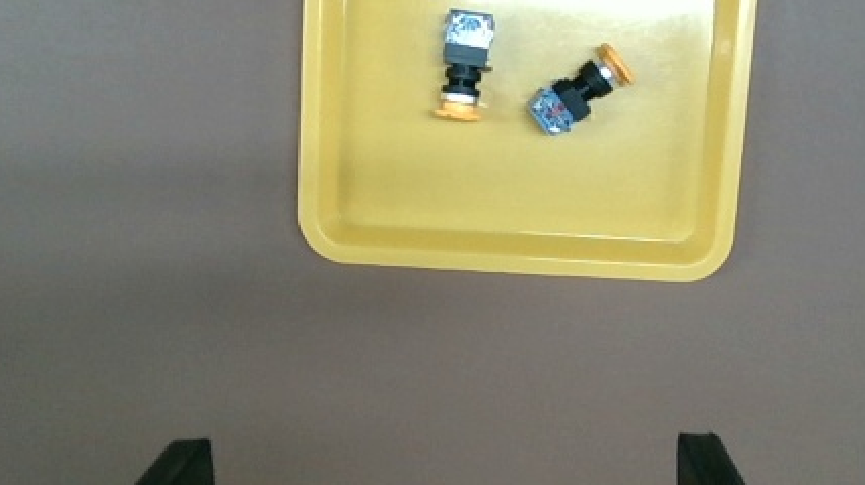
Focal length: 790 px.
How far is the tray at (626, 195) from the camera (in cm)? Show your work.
Actual size: about 33.2 cm
Opposite edges: (303, 83), (747, 108)
Size in pixels = sqrt((747 - 303)^2 + (108 - 83)^2) = 445 px
Depth = focal length * actual size / size in pixels = 790 * 33.2 / 445 = 58.9 cm
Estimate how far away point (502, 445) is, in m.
0.651
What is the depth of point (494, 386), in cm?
64.4
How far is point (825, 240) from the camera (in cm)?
62.4
